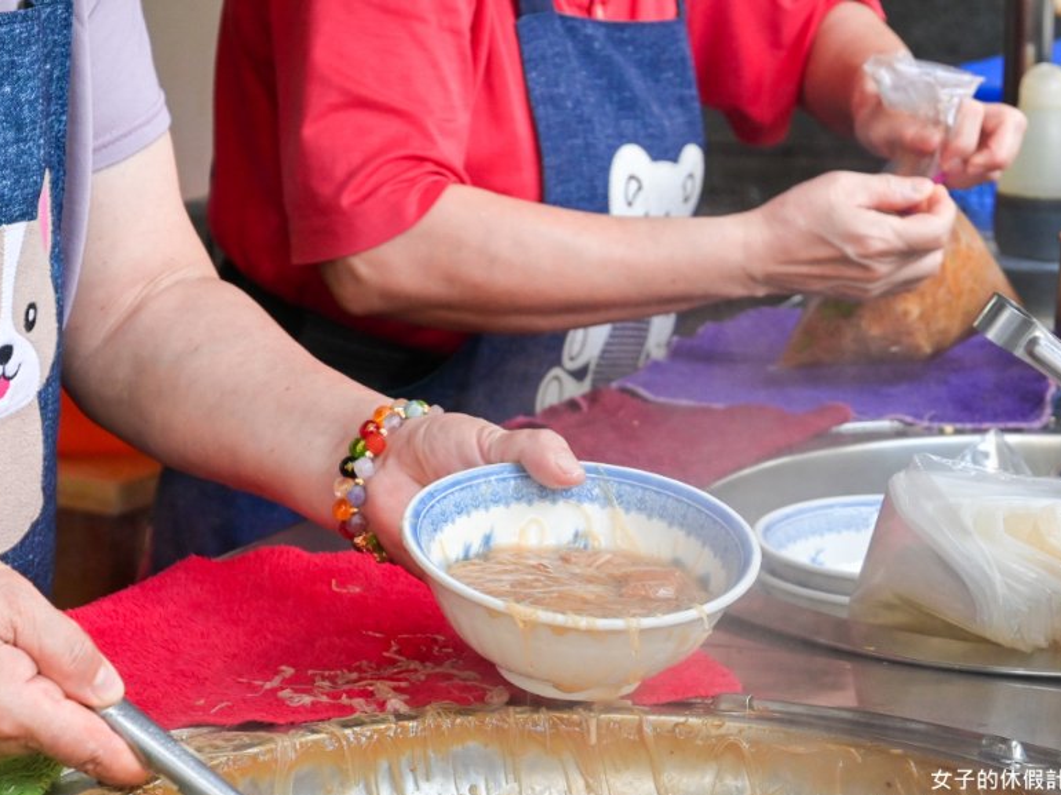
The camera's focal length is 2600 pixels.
Question: Say the depth of the purple cloth @ <855, 387>. [metres]
Answer: approx. 1.60 m

Question: Say the depth of the red cloth @ <305, 641>. [metres]
Answer: approx. 1.18 m

Question: Say the depth of the blue and white porcelain bowl @ <578, 524>. [metres]
Answer: approx. 1.18 m

Question: Say the depth of the stainless steel tray. [metres]
Answer: approx. 1.46 m

Question: Say the depth of the spot at pixel <1046, 178>. [metres]
Answer: approx. 1.87 m

